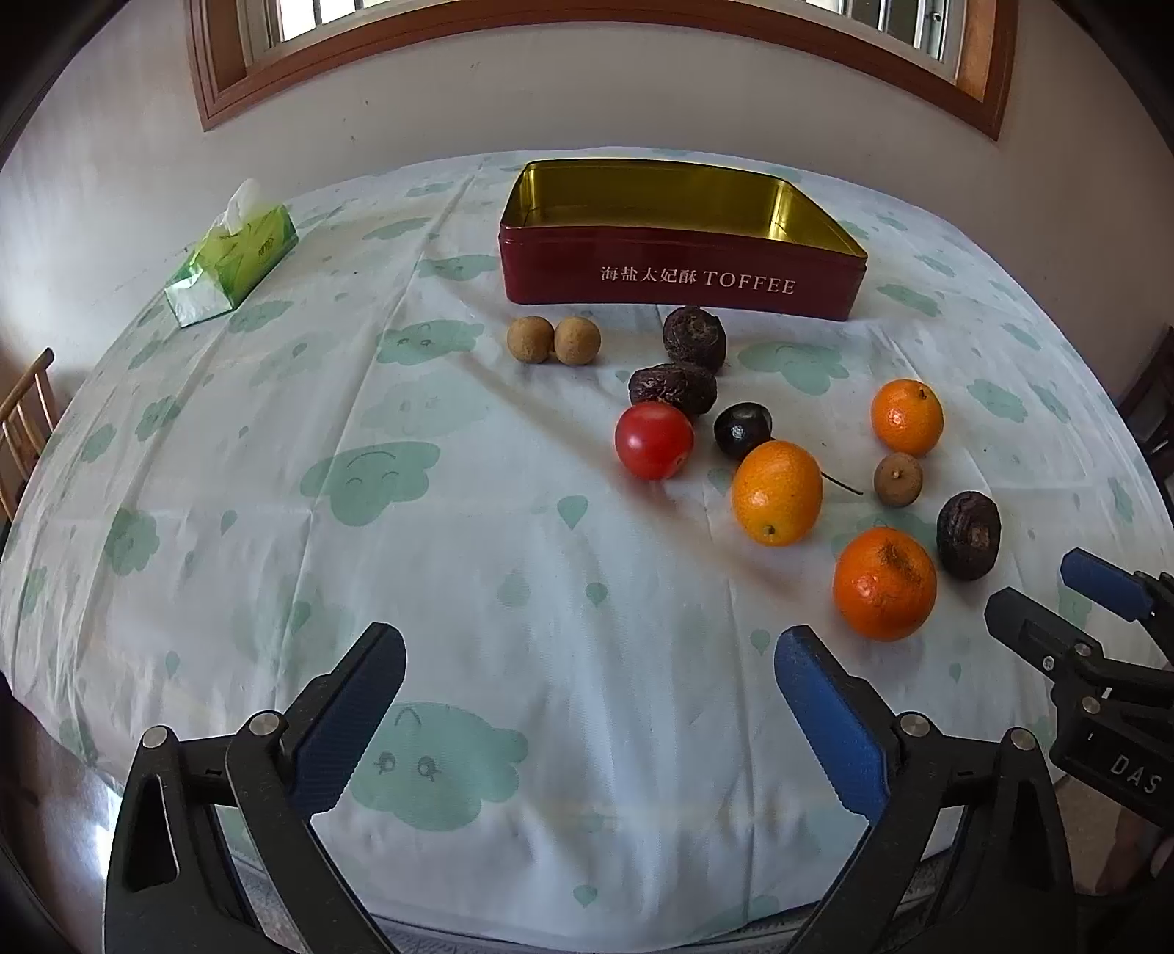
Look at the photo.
If the right half of the photo were blacked out, could you still see the dark wrinkled fruit at pixel (968, 521)?
No
If the arm slides the red tomato at pixel (654, 435) to the left in the image, does that move it toward or away from the dark wrinkled fruit at pixel (968, 521)?
Away from
